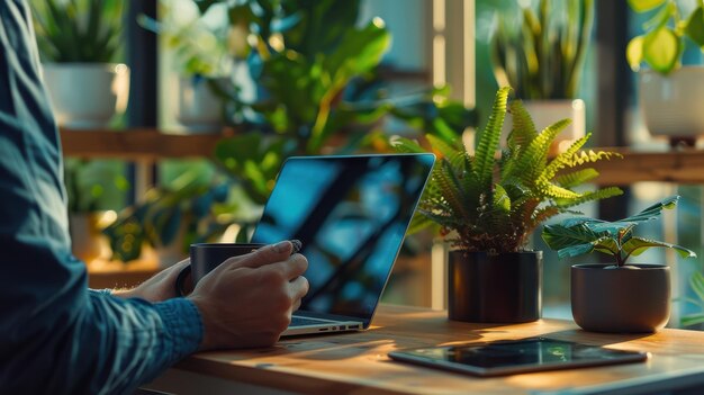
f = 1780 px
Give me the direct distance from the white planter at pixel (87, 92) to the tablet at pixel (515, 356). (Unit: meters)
1.88
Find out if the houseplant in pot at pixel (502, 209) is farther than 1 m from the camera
Yes.
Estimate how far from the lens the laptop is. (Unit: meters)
1.99
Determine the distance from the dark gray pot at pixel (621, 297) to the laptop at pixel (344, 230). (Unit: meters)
0.32
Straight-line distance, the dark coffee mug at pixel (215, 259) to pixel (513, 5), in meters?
1.97
